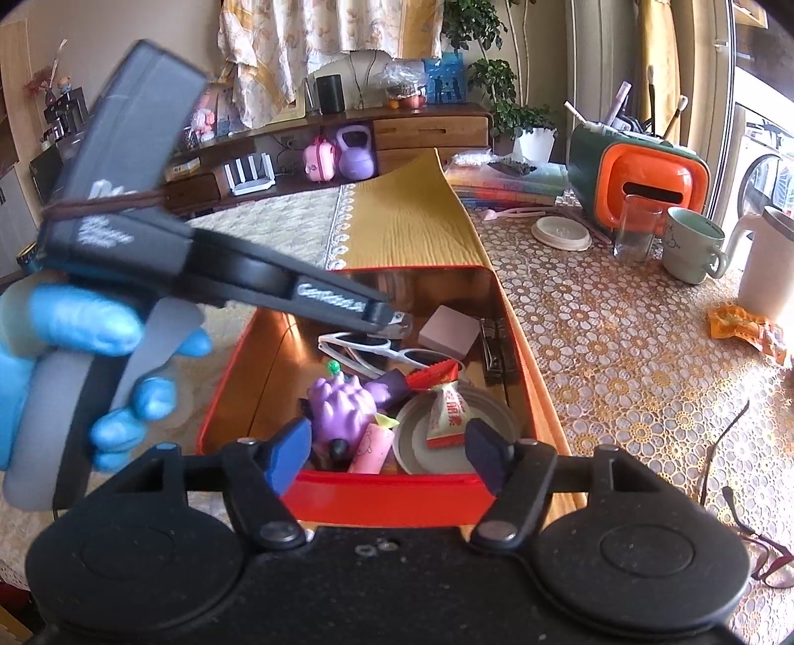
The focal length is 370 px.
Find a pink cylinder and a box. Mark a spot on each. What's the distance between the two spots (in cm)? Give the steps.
Pink cylinder: pixel (372, 447), depth ≈ 19.5 cm
Box: pixel (387, 491), depth ≈ 16.2 cm
Offset across the image ≈ 1.5 cm
Depth offset = 19.5 - 16.2 = 3.3 cm
Distance = sqrt(offset across the image^2 + depth offset^2) = sqrt(1.5^2 + 3.3^2) = 3.6 cm
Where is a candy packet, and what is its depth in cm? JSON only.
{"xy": [447, 415], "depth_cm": 20.3}
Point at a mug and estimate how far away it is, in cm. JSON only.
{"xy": [695, 246], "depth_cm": 31.0}
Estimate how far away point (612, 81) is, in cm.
104.5
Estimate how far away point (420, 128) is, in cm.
141.7
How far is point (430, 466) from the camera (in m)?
0.198
